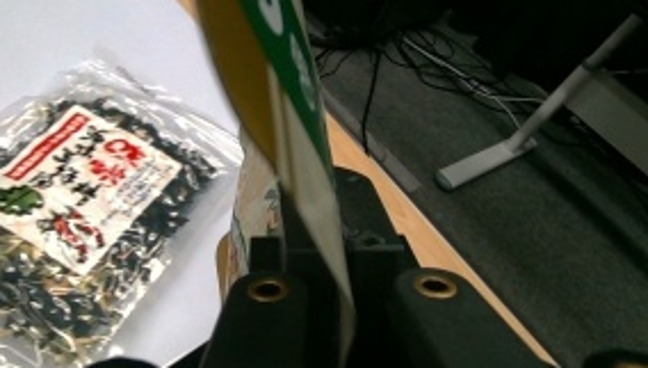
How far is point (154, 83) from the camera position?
17.52 inches

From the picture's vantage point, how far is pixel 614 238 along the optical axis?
65.77 inches

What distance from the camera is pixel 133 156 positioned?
14.39 inches

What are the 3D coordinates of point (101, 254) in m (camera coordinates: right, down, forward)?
(-0.143, 0.045, 0.307)

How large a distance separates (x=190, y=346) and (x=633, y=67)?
67.01 inches

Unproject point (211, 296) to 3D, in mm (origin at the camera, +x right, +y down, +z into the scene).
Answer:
(-80, 79, 345)

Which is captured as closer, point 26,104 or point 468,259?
point 26,104

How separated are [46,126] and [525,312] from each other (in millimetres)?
1302

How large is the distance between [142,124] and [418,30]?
182.4 centimetres

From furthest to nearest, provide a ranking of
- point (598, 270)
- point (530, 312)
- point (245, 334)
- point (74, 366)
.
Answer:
1. point (598, 270)
2. point (530, 312)
3. point (74, 366)
4. point (245, 334)

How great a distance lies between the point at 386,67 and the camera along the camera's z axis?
181.4cm

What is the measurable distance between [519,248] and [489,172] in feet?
0.904

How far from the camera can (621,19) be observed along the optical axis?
5.541ft

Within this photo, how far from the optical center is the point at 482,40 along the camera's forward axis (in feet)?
6.787

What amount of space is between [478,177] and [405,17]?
0.654 m

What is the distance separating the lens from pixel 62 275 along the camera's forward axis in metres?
0.289

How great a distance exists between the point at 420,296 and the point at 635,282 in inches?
70.29

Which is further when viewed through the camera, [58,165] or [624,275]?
[624,275]

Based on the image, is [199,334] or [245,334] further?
[199,334]

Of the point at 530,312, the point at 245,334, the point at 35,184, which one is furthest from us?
the point at 530,312

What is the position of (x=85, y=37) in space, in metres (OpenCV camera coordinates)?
(-0.227, -0.139, 0.450)

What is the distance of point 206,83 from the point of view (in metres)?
0.473

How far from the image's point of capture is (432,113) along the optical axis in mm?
1746
